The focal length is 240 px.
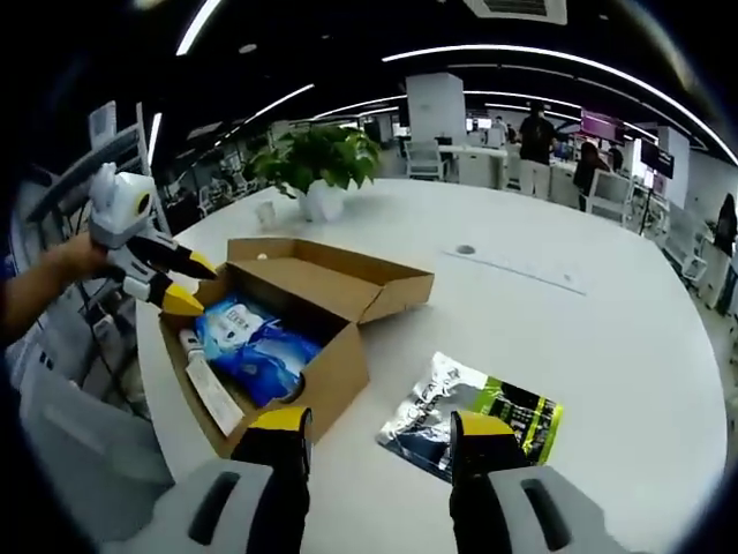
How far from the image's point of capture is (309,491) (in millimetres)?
162

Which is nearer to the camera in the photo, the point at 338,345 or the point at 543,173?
the point at 338,345

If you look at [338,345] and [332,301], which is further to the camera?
[332,301]

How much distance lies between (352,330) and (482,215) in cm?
57.8

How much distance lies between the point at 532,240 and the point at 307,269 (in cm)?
48.8

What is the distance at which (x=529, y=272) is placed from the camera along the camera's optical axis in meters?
0.381

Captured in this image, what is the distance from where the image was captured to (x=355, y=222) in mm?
650

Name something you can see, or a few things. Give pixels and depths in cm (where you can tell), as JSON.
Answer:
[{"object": "green-and-silver foil pouch", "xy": [443, 390], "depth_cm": 23.5}, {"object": "white desk", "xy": [600, 335]}]

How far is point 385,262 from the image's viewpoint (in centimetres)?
35.4

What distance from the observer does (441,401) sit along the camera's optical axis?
0.739ft

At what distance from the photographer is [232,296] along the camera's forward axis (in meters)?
0.367

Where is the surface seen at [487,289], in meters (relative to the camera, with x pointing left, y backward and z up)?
(-0.168, -0.359, 0.013)

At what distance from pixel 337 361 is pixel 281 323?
0.118 metres

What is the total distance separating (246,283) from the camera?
33.0 centimetres

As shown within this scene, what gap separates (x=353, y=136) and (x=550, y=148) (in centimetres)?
243.7

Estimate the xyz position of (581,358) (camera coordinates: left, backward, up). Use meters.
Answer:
(-0.257, -0.225, -0.078)

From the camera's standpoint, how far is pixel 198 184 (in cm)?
409.2

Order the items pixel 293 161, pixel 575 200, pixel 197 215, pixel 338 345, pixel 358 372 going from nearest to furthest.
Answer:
pixel 338 345, pixel 358 372, pixel 293 161, pixel 575 200, pixel 197 215
